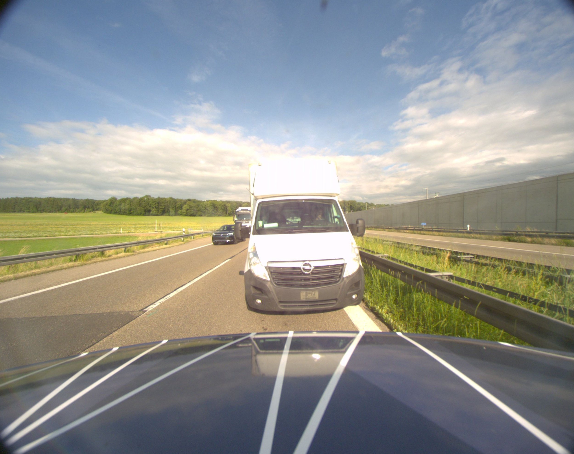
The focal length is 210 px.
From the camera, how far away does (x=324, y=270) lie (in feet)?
10.1

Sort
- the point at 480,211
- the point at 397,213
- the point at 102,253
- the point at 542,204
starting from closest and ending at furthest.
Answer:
the point at 102,253 → the point at 542,204 → the point at 480,211 → the point at 397,213

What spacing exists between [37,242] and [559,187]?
2802 inches

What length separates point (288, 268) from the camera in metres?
3.05

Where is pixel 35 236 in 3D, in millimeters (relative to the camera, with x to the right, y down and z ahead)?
(-57335, 2174, 49252)

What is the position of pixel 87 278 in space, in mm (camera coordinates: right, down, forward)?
(-7010, 1800, 7555)

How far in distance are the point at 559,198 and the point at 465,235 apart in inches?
303

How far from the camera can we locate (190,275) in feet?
23.9

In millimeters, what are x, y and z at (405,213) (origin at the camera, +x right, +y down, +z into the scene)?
(24841, -2783, 43317)

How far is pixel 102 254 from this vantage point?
36.7ft

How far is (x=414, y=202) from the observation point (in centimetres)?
4020

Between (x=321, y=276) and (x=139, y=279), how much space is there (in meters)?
6.76

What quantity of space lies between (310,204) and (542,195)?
1137 inches

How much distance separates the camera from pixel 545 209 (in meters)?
19.5

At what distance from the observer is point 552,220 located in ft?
62.4

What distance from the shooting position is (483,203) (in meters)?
25.9

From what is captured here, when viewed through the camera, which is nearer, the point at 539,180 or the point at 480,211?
the point at 539,180

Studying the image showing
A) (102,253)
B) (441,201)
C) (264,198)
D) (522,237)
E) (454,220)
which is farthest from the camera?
(441,201)

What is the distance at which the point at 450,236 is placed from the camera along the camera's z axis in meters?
23.3

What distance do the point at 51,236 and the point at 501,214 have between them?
85.0 metres

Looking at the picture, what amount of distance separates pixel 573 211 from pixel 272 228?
28.1 metres

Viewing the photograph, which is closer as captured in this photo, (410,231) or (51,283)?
(51,283)

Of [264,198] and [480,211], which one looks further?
[480,211]
